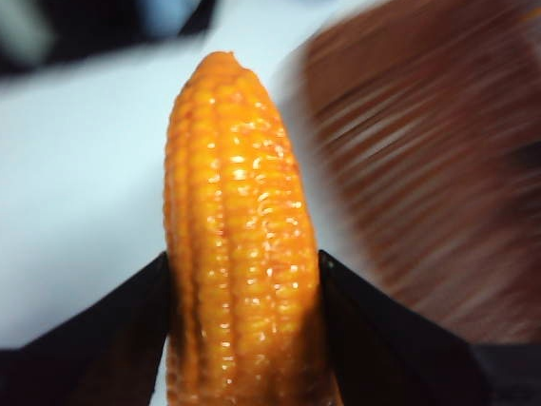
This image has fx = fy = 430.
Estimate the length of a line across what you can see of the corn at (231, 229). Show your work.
Physical span ≈ 4.0 cm
Endpoints: (166, 230), (312, 228)
Apparent span = √((312 − 166)² + (230 − 228)²) = 146 px
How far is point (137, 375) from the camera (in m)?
0.099
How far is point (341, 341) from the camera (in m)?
0.105
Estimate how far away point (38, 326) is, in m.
0.331
